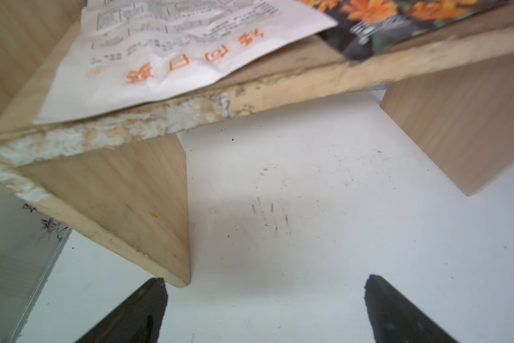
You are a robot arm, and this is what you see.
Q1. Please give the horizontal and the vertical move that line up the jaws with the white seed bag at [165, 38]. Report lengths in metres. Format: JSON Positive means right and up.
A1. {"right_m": -0.046, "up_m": 0.095}

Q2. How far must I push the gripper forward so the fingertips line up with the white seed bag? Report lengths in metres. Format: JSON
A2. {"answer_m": 0.049}

